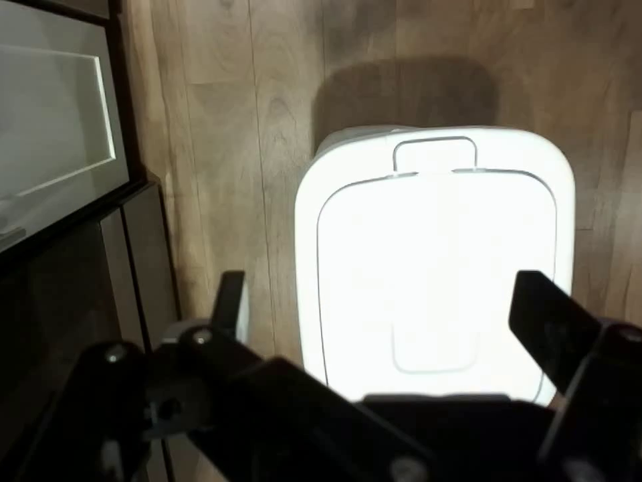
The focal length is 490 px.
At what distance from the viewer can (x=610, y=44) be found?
1.060 m

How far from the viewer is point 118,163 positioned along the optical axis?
3.072 ft

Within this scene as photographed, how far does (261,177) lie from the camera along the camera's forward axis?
1.118m

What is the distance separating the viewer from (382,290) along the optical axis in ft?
1.879

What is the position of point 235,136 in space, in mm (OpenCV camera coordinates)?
(-193, -235, 1089)

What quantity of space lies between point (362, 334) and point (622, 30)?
91.3cm

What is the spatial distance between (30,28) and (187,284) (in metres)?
0.672

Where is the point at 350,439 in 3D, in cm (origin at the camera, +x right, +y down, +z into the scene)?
(0.4, 3.0, 7.5)

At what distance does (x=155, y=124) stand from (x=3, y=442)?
0.742 meters

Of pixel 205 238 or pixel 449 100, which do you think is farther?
pixel 205 238

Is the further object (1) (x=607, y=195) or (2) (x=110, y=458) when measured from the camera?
(1) (x=607, y=195)

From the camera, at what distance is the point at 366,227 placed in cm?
55.1

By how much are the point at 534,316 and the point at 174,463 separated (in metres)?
1.085

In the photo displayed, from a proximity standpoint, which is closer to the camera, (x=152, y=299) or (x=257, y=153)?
(x=152, y=299)

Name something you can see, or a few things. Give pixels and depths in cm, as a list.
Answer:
- white bin (434, 264): 56.4 cm
- cabinet door (15, 114): 60.7 cm

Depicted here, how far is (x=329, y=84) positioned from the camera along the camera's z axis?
1065mm

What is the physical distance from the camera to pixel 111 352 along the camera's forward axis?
4.03 inches

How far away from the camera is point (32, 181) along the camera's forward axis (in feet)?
2.092
